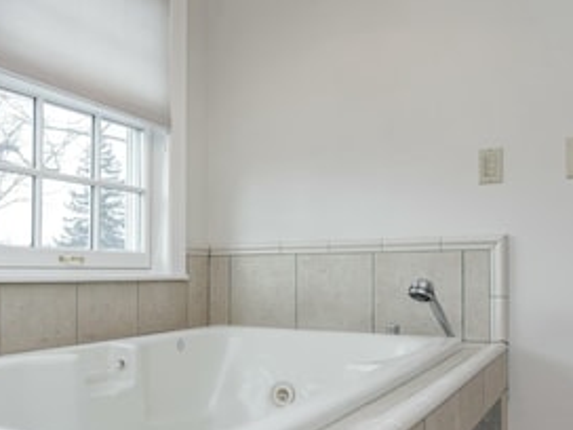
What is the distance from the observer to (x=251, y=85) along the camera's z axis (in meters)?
2.44

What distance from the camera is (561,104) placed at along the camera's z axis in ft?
6.42

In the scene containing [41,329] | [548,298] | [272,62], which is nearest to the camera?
[41,329]

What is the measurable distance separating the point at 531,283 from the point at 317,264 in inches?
27.4

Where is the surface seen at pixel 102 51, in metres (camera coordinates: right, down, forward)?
(-0.61, -0.53, 1.94)

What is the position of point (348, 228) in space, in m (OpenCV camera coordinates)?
(0.21, 0.06, 2.20)

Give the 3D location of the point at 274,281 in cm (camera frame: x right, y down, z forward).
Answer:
(-6, 26, 230)

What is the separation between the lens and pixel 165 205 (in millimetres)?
2238

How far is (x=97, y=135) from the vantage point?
2027mm

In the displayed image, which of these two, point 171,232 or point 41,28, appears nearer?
point 41,28

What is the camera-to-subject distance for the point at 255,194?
238cm

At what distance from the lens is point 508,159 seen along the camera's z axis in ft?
6.56

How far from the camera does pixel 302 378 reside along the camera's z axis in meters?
1.88

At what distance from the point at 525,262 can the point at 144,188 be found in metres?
1.30

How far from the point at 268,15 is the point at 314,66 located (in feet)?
1.00

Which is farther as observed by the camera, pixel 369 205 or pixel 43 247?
pixel 369 205

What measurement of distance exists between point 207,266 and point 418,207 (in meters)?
0.86

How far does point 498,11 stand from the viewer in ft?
6.76

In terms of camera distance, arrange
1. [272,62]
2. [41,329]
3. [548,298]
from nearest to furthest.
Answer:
[41,329] → [548,298] → [272,62]

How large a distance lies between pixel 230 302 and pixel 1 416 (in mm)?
1243

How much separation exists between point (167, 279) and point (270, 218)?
1.53 ft

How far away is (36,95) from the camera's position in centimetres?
176

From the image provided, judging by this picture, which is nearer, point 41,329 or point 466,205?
point 41,329
